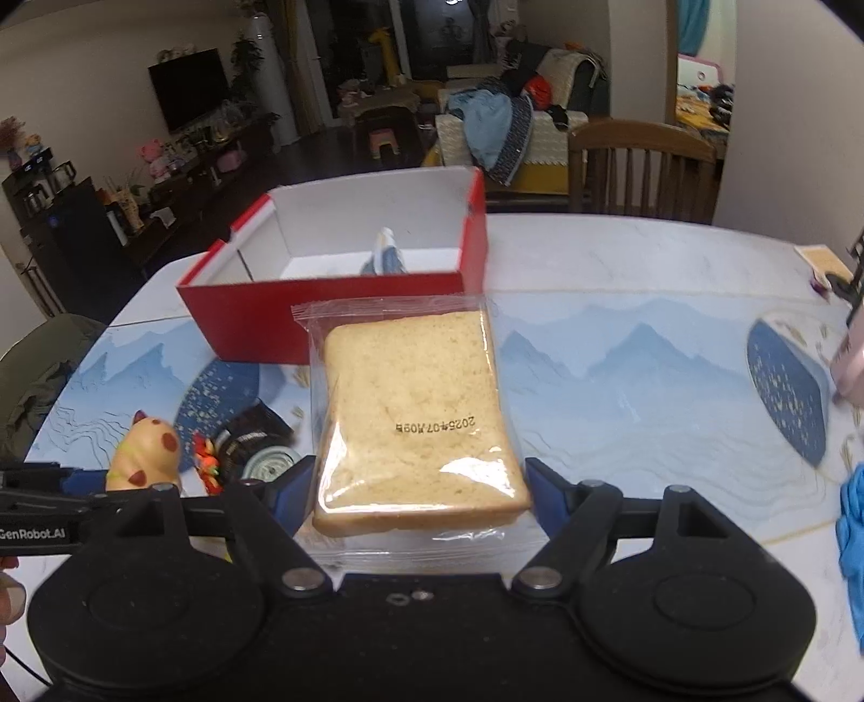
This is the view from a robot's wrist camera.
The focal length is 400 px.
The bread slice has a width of 62mm.
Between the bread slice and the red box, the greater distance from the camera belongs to the red box.
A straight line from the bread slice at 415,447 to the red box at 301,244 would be 465mm long.
